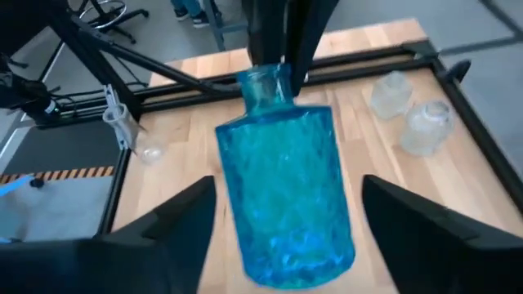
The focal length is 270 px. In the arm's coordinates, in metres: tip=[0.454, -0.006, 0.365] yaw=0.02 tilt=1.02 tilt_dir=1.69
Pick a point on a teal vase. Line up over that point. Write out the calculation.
Teal vase: pixel (286, 196)
Going straight down, the gripper lands at: (287, 197)
Gap right in the picture ≈ -0.001 m
Gap up in the picture ≈ 0.001 m
Picture right, in the arm's axes = (cos(yaw), sin(yaw)) = (cos(0.02), sin(0.02)) = (1.000, 0.020)
Picture up, in the arm's axes = (-sin(yaw), cos(yaw)) = (-0.020, 1.000)
Move = gap right · picture right + gap up · picture up = -0.001 · (1.000, 0.020) + 0.001 · (-0.020, 1.000) = (-0.001, 0.001) m
Target = tip + move = (0.454, -0.006) + (-0.001, 0.001) = (0.453, -0.005) m
Distance to move = √((-0.001)² + 0.001²) = 0.001 m
Lined up before the move (within 0.02 m)? 0.001 < 0.02, so yes
